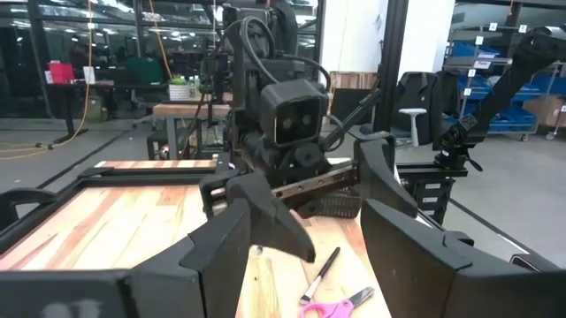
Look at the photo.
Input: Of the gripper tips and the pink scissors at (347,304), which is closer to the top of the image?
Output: the gripper tips
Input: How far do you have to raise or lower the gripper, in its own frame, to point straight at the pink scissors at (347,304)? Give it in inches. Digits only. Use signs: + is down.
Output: 9.5
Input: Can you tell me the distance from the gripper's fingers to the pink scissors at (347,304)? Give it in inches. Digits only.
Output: 12.2
